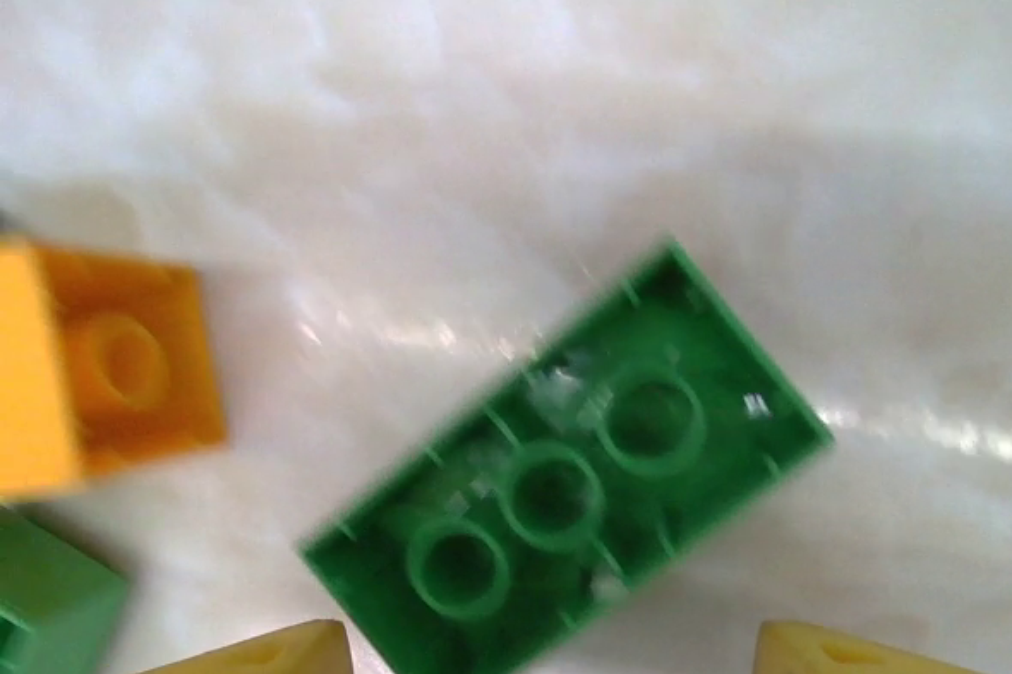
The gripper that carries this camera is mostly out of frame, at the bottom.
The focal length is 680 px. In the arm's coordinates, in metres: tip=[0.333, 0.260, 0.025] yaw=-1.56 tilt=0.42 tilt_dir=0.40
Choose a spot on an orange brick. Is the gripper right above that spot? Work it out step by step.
Orange brick: at (129, 367)
Spot straight below the gripper: (570, 609)
Error right in the image ≈ -0.062 m
Error up in the image ≈ 0.040 m
Image right, in the arm's axes = (cos(yaw), sin(yaw)) = (cos(-1.56), sin(-1.56)) = (0.011, -1.000)
Image up, in the arm's axes = (-sin(yaw), cos(yaw)) = (1.000, 0.011)
Move = error right · image right + error up · image up = -0.062 · (0.011, -1.000) + 0.040 · (1.000, 0.011) = (0.039, 0.062) m
Target = tip + move = (0.333, 0.260) + (0.039, 0.062) = (0.372, 0.322) m
Length of the move = √(0.039² + 0.062²) = 0.073 m
Lined up (within 0.02 m)? 0.073 ≥ 0.02, so no
